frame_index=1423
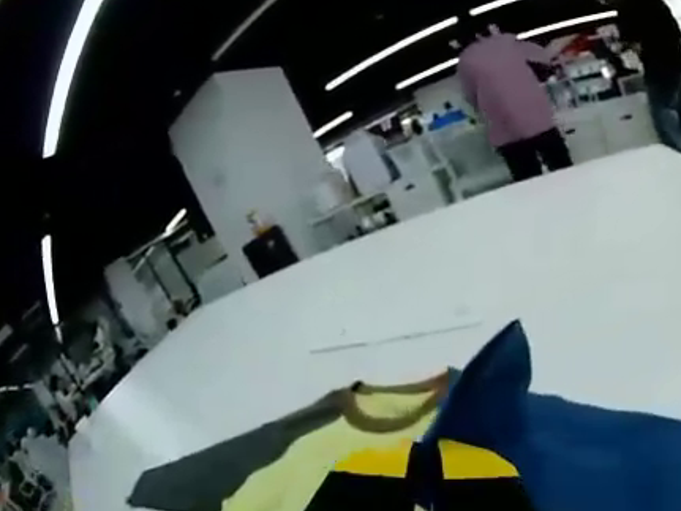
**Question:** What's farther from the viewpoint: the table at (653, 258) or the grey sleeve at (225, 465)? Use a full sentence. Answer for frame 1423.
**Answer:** Comparing the grey sleeve at (225, 465) and the table at (653, 258), the more distant object is the grey sleeve.

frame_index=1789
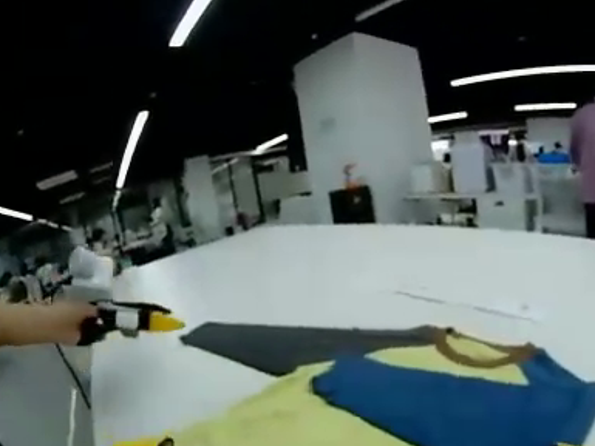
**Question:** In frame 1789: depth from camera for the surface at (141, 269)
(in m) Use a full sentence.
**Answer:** The distance between the lens and the surface at (141, 269) is 1.647 meters.

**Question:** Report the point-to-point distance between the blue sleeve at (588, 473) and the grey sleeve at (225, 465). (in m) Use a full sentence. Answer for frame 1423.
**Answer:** The estimated distance from the grey sleeve at (225, 465) to the blue sleeve at (588, 473) is 0.397 meters.

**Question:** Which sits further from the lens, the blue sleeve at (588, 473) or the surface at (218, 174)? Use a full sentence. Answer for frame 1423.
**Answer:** Between the surface at (218, 174) and the blue sleeve at (588, 473), the greater distance from the camera belongs to the surface at (218, 174).

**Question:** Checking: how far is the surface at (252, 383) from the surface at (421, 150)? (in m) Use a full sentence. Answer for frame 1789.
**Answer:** The direct distance between the surface at (252, 383) and the surface at (421, 150) works out to 3.438 meters.

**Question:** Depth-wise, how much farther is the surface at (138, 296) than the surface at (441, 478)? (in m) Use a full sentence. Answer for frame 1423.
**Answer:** The range offset of the surface at (138, 296) beyond the surface at (441, 478) is 4.828 meters.

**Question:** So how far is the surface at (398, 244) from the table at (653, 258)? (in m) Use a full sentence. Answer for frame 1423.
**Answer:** A straight line from the surface at (398, 244) to the table at (653, 258) would be 0.606 meters long.

